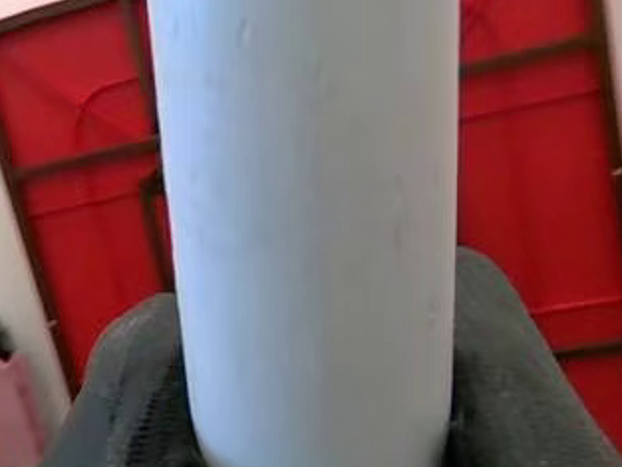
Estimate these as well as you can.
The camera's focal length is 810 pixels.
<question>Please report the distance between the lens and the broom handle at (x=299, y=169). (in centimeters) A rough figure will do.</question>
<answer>6 cm</answer>
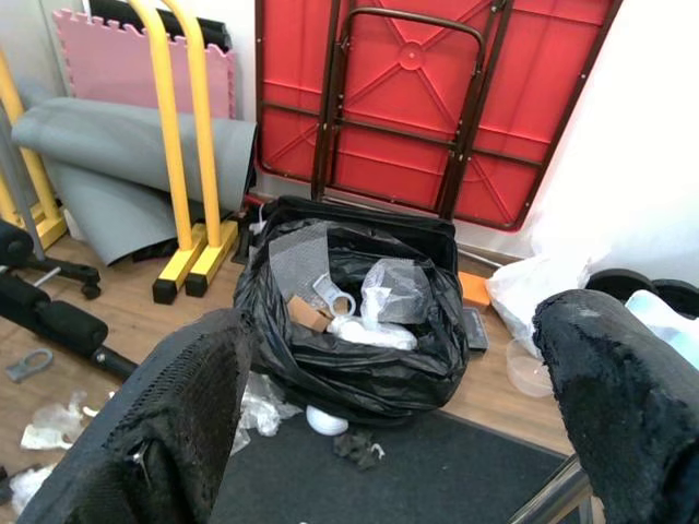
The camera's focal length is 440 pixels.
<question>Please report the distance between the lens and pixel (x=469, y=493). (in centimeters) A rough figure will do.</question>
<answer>85 cm</answer>
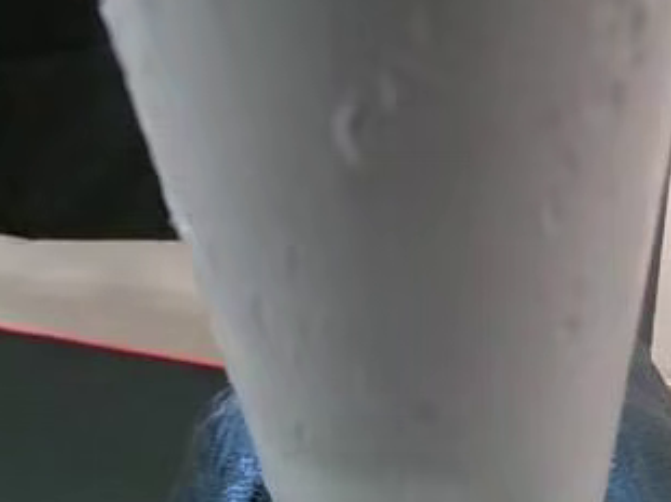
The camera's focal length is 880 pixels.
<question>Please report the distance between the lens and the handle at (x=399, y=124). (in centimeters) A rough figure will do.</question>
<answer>4 cm</answer>
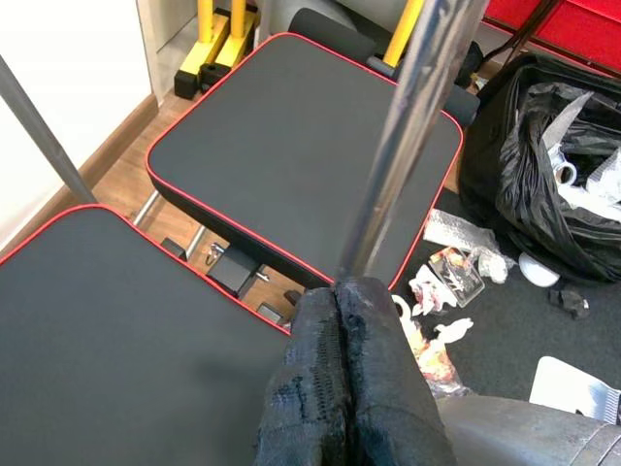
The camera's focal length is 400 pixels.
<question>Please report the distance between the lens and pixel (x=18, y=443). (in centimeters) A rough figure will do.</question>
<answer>24 cm</answer>
